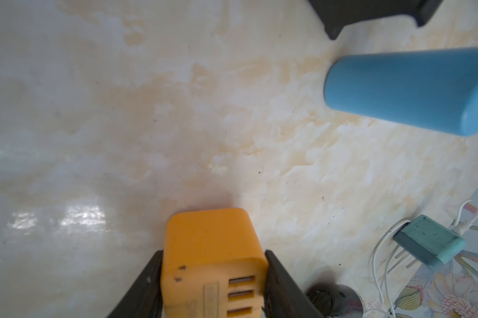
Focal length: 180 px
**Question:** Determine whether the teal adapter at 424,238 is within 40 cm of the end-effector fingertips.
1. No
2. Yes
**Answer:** 2.

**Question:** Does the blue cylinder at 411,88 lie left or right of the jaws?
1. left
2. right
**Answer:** 2.

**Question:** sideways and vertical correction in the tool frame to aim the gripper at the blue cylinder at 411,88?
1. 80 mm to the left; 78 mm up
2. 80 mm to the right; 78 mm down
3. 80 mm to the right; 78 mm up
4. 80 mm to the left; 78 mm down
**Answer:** 3.

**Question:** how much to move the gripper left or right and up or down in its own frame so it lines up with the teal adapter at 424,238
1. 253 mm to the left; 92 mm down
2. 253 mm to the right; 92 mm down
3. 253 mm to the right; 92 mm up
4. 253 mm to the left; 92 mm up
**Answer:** 2.

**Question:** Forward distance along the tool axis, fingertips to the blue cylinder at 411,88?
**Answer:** 15 mm

